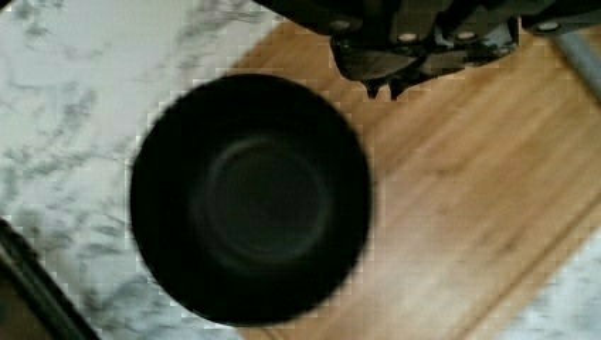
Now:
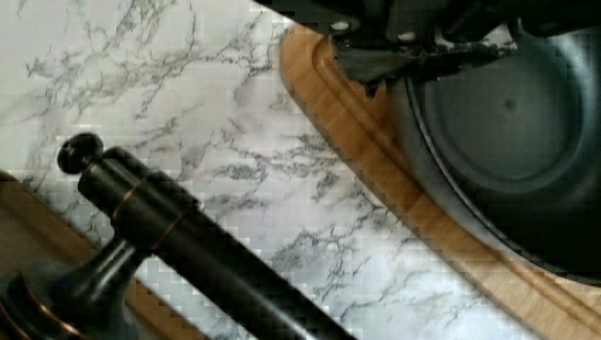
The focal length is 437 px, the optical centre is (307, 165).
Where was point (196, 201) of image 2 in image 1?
[30, 251]
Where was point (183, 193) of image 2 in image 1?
[24, 246]
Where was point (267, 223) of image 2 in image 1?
[116, 263]
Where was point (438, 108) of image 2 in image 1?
[214, 206]
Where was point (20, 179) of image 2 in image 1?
out of view
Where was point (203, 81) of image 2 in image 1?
[96, 170]
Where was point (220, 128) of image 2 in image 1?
[100, 200]
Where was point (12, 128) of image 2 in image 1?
out of view
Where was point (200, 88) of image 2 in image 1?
[93, 174]
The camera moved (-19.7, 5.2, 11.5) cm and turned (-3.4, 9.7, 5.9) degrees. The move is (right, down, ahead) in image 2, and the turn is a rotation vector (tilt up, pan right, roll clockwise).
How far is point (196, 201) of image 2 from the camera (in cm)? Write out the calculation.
Match in image 1: (30, 251)
Lens distortion: small
With the camera's turn undone = (30, 251) rotated by (3.4, -9.7, -5.9) degrees = (-72, 269)
Shift in x = -72 - 196 = -268 px
Pixels from centre = -72 - 307 = -379 px
Depth = (focal length · move right - pixels from centre · move ahead) / shift = (437 · (-19.7) - (-379) · 11.5) / (-268) = (-8608.9 - (-4358.5)) / (-268) = -4250.4 / (-268) = 15.9 cm
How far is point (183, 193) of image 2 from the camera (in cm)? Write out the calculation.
Match in image 1: (24, 246)
Lens distortion: small
With the camera's turn undone = (24, 246) rotated by (3.4, -9.7, -5.9) degrees = (-80, 265)
Shift in x = -80 - 183 = -263 px
Pixels from centre = -80 - 307 = -387 px
Depth = (focal length · move right - pixels from centre · move ahead) / shift = (437 · (-19.7) - (-387) · 11.5) / (-263) = (-8608.9 - (-4450.5)) / (-263) = -4158.4 / (-263) = 15.8 cm
